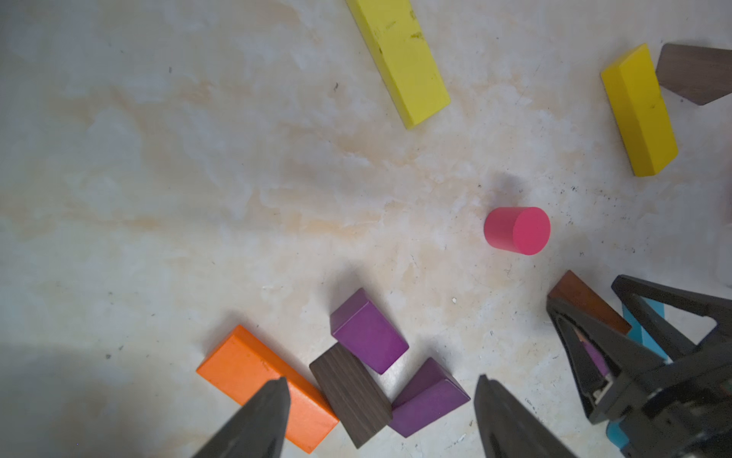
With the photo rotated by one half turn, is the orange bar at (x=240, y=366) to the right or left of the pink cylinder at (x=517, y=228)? Right.
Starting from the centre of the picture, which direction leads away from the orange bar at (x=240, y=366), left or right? Right.
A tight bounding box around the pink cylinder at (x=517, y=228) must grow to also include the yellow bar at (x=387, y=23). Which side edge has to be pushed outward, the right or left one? Left.
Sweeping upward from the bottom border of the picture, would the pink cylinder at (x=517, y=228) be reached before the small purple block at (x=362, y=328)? No.
